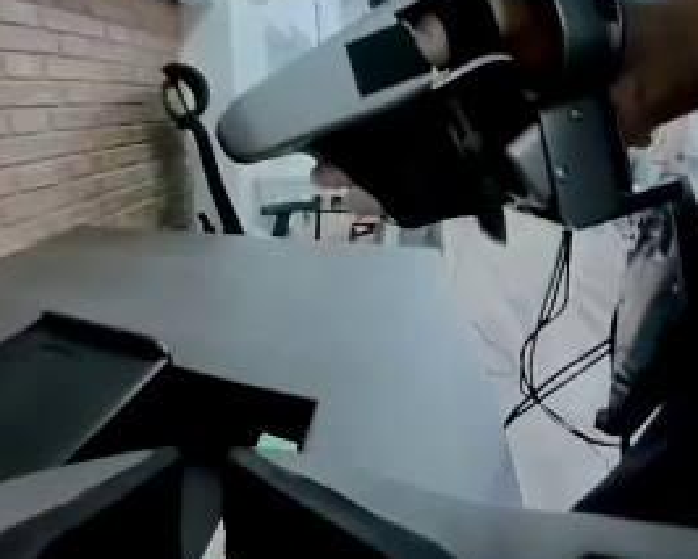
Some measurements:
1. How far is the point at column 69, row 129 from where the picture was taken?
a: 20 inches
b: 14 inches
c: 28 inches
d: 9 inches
c
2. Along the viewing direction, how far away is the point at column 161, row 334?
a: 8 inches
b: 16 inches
b
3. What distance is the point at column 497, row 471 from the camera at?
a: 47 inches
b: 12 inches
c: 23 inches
b
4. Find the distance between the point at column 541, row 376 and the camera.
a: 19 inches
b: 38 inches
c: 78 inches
c
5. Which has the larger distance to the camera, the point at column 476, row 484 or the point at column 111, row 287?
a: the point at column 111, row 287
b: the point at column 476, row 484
a
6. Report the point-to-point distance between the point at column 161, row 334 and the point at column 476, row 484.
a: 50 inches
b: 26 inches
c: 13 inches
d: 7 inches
c
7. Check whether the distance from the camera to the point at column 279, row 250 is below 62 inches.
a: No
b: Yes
b
